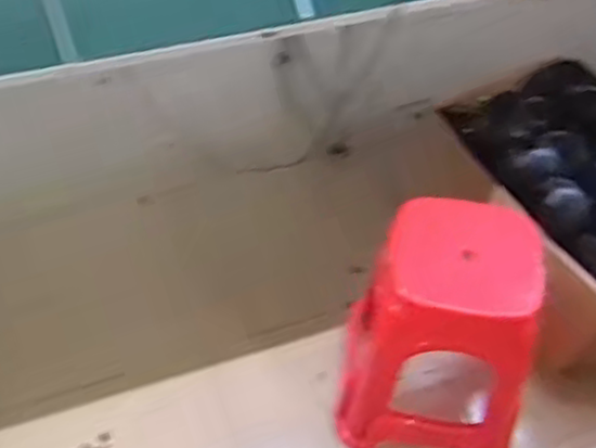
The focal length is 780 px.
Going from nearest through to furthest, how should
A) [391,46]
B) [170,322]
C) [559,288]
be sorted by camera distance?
[559,288] < [170,322] < [391,46]

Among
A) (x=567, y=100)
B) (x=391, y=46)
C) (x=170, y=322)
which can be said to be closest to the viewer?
(x=170, y=322)

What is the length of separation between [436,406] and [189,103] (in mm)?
869

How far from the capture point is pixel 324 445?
5.368ft

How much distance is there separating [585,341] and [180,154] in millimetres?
985

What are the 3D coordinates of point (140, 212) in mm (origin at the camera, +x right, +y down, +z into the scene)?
(-360, -27, 1804)

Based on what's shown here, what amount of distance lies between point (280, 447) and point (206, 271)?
44.5cm

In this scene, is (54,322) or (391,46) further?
(391,46)

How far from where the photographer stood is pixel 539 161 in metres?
1.670

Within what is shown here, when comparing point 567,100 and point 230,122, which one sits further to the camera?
point 567,100

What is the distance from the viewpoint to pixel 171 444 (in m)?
1.618

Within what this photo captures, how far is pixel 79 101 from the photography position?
175.5cm

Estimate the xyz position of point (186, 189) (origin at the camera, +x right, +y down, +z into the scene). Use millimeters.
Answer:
(-257, -80, 1826)

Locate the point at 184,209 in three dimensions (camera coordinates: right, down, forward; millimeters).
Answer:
(-262, -32, 1828)

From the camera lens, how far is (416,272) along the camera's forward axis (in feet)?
4.540

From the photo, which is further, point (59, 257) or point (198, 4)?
point (59, 257)

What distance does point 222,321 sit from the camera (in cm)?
183.2

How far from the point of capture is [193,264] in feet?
6.023

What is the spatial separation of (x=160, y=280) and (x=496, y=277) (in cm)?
79.6

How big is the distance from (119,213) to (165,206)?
0.337 feet

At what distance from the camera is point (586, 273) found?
5.092 feet

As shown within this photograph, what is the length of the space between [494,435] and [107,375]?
857 mm

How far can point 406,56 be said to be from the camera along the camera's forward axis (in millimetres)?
2269
